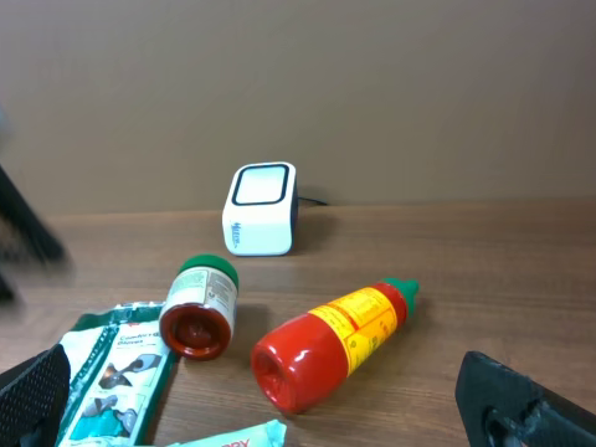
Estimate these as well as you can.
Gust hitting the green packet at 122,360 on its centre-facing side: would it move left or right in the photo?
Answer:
left
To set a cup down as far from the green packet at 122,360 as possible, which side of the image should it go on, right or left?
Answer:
right
